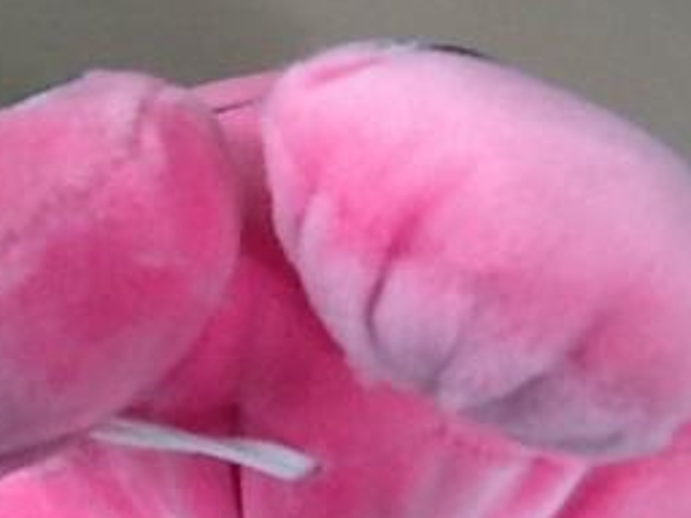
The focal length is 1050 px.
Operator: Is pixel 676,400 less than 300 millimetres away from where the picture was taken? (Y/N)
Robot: Y
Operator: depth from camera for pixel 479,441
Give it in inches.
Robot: 5.9 inches
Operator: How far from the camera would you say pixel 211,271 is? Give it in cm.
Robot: 14.8 centimetres
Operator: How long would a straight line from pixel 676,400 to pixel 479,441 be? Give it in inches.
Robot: 1.2 inches
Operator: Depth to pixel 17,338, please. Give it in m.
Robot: 0.131 metres
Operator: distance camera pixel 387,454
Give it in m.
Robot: 0.148 metres
